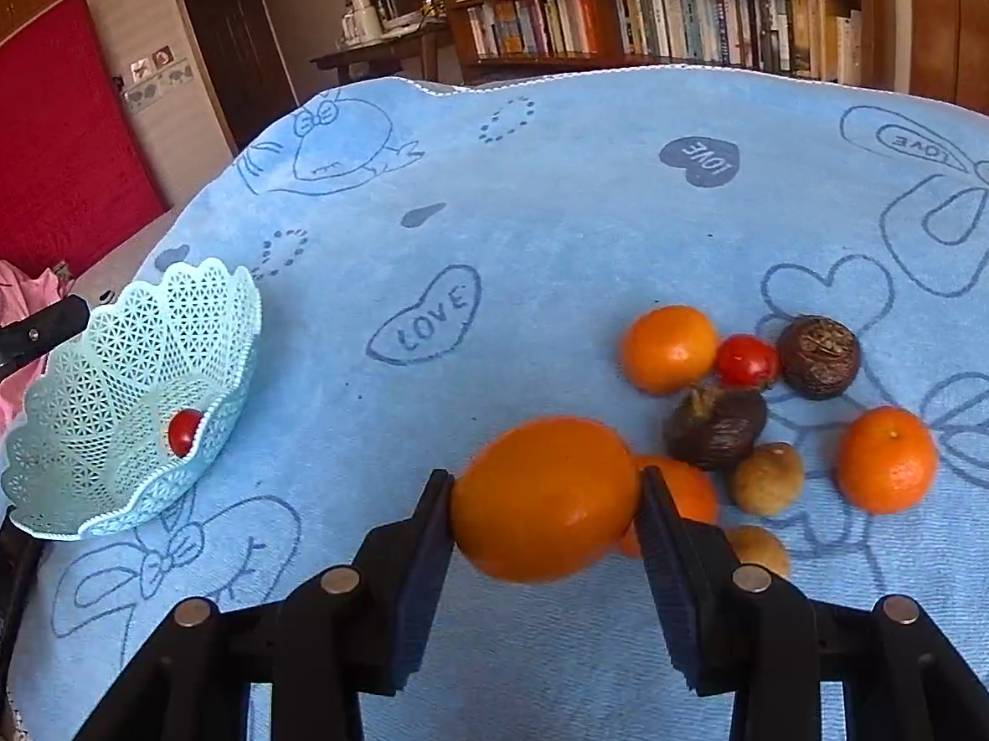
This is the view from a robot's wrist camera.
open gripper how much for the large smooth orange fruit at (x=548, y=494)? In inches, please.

Roughly 1.7 inches

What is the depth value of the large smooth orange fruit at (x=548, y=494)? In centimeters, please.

Roughly 10.1 centimeters

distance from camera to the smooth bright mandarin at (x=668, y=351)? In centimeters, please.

Roughly 20.4 centimeters

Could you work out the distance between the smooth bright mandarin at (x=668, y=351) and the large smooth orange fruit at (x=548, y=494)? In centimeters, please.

Roughly 11.8 centimeters

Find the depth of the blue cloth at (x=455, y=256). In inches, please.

Roughly 12.8 inches

